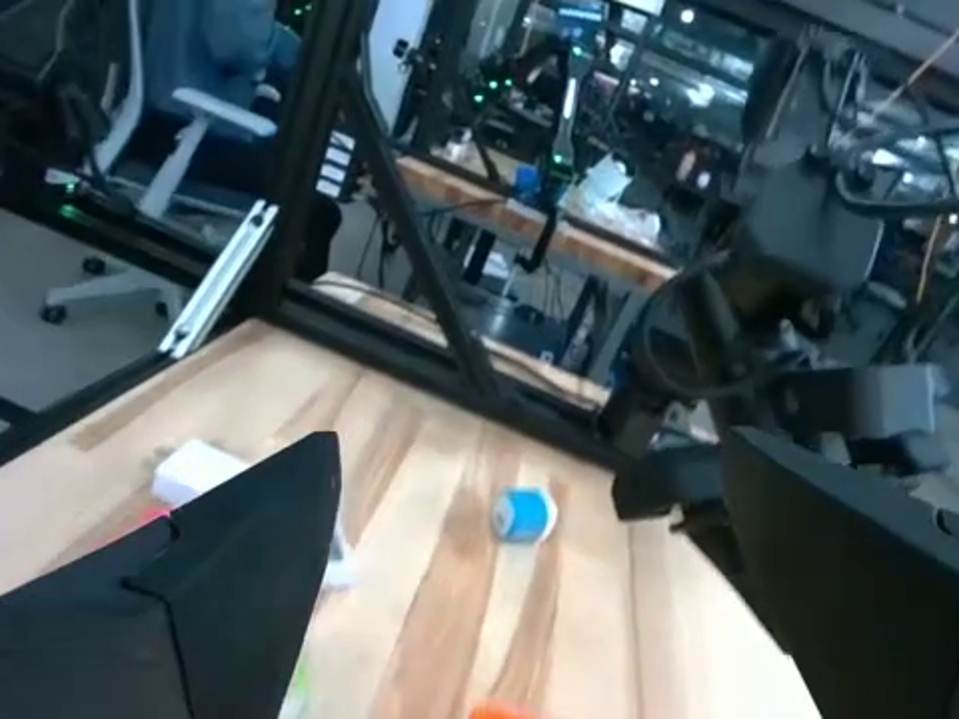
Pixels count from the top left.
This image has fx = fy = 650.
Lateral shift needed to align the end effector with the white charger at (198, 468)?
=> left: 17.3 centimetres
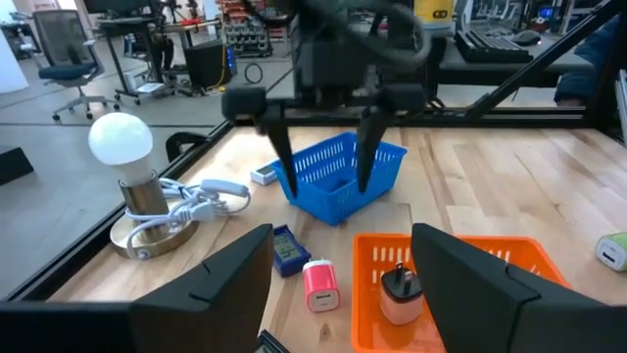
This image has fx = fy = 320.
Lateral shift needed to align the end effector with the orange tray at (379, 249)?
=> right: 4.5 centimetres
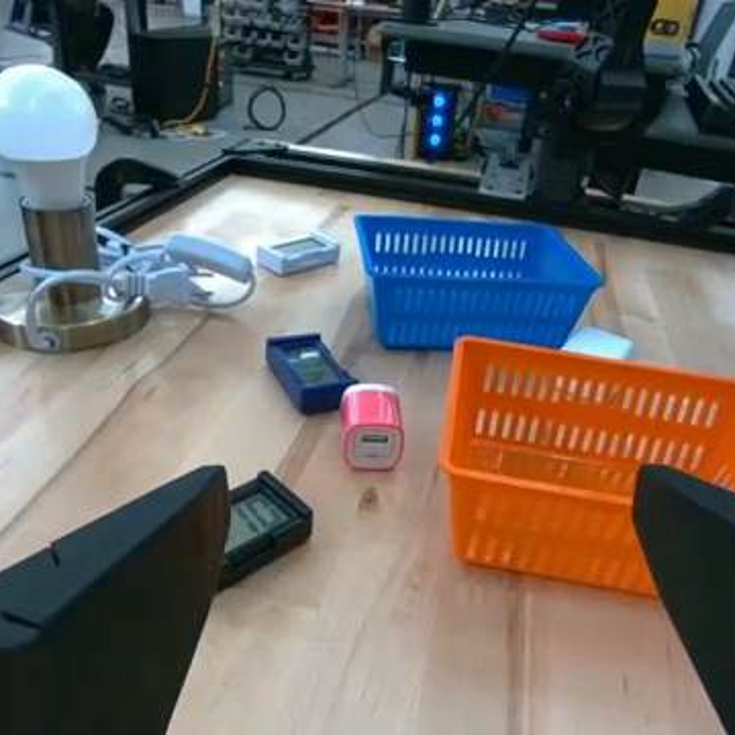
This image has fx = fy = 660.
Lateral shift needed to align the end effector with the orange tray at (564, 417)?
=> right: 8.1 centimetres
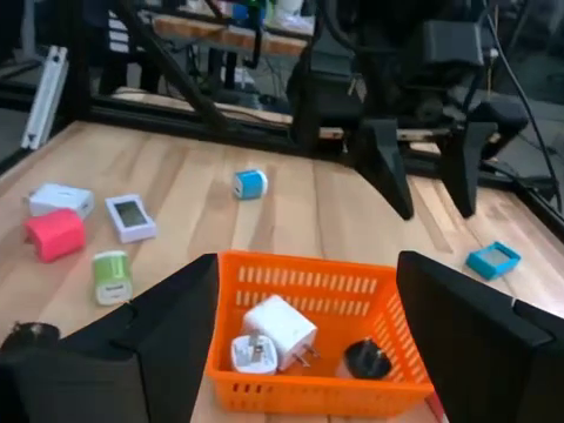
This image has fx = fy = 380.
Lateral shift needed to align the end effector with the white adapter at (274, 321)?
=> left: 1.6 centimetres
